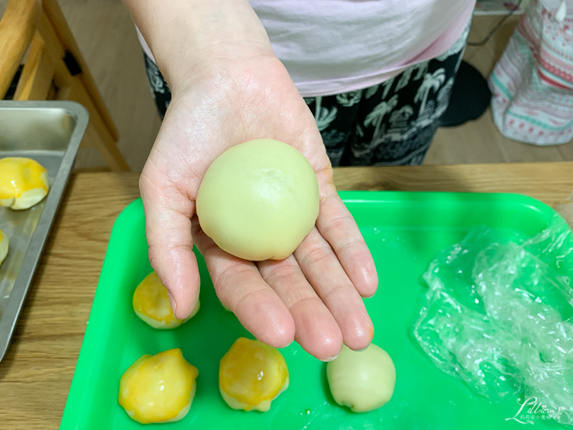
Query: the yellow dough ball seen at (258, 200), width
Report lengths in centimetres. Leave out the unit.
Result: 6.3
